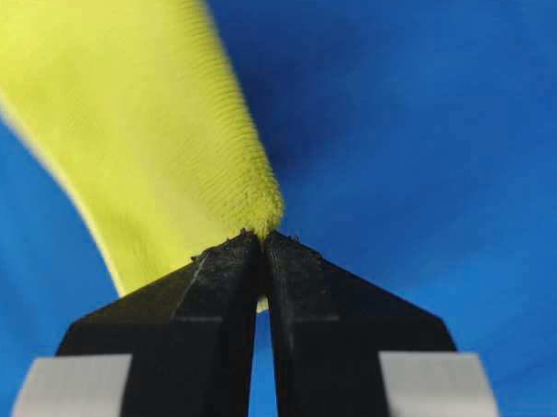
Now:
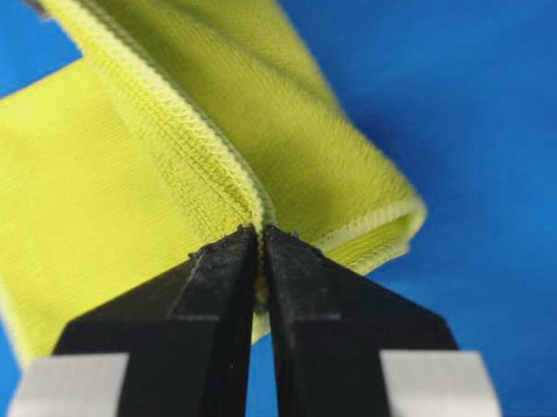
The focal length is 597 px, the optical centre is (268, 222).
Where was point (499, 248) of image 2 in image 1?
[352, 163]
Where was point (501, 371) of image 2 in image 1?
[357, 262]
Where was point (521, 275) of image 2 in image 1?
[370, 184]
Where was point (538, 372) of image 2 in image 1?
[386, 261]
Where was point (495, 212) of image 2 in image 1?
[347, 134]
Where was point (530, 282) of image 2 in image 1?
[378, 189]
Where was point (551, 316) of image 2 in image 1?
[394, 215]
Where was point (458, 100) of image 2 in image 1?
[315, 46]
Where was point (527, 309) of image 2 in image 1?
[376, 211]
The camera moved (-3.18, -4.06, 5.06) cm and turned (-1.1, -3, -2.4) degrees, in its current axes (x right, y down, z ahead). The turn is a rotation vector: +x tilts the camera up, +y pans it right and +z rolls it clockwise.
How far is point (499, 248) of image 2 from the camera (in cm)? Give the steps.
Match in image 1: (352, 163)
Lens distortion: small
Without the rotation = (352, 163) rotated by (1.1, 3, 2.4) degrees = (387, 155)
Shift in x = 387 − 499 = -112 px
Pixels from centre = 387 − 268 = 119 px
Depth = (focal length × move right − pixels from centre × move ahead) / shift = (597 × (-3.18) − 119 × 5.06) / (-112) = (-1898.46 − 602.14) / (-112) = -2500.6 / (-112) = 22.3 cm
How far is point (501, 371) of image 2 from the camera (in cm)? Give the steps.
Match in image 1: (357, 262)
Lens distortion: small
Without the rotation = (357, 262) rotated by (1.1, 3, 2.4) degrees = (388, 255)
Shift in y = 255 − 371 = -116 px
Pixels from centre = 255 − 222 = 33 px
Depth = (focal length × move down − pixels from centre × move ahead) / shift = (597 × (-4.06) − 33 × 5.06) / (-116) = (-2423.82 − 166.98) / (-116) = -2590.8 / (-116) = 22.3 cm
